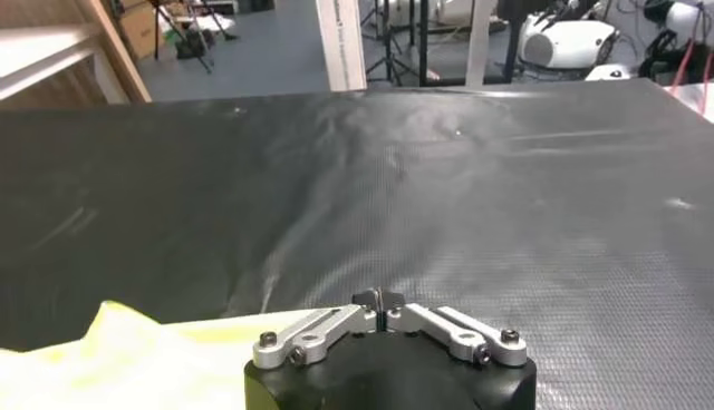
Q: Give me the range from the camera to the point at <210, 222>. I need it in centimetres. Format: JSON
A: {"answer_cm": 32.2}
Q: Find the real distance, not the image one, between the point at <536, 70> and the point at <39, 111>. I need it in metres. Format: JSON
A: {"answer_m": 2.504}
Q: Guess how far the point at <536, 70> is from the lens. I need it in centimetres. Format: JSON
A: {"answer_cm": 232.0}
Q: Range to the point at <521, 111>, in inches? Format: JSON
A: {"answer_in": 16.3}
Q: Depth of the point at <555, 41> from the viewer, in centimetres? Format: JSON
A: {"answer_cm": 217.3}
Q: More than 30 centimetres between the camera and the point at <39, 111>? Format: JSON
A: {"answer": true}
